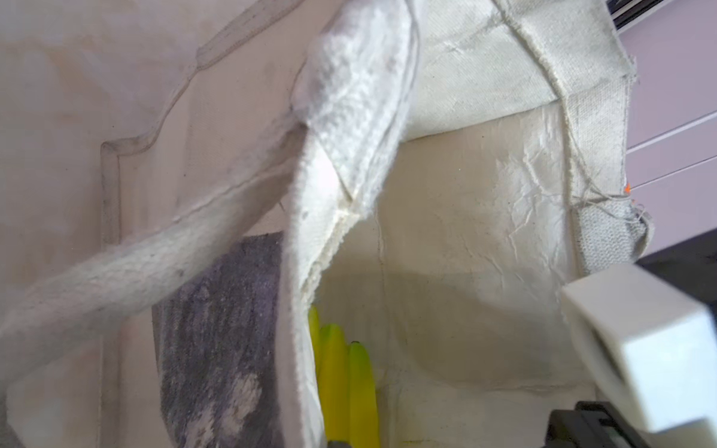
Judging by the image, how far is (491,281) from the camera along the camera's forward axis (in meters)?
0.264

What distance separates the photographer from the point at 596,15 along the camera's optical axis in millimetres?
169

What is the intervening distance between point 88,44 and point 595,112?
0.377 m

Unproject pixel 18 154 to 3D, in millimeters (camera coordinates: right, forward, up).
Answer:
(-246, 268, 47)

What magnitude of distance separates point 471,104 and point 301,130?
165 millimetres

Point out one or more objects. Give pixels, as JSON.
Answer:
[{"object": "long handle", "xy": [85, 299]}]

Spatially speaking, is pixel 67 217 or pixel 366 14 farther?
pixel 67 217

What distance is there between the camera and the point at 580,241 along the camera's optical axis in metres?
0.233

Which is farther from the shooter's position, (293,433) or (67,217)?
(67,217)

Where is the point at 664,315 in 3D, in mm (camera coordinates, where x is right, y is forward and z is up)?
(69, 99, -20)

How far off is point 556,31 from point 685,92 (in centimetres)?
74.8

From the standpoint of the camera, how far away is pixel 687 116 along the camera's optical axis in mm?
741

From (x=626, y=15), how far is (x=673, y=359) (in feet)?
2.918

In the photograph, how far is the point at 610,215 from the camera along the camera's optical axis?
0.746 feet

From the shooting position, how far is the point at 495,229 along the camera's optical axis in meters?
0.257

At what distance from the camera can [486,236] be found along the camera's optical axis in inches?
10.26

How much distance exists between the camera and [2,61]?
28.1cm

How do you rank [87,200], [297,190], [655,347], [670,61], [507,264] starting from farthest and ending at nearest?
[670,61] > [87,200] > [507,264] > [655,347] > [297,190]
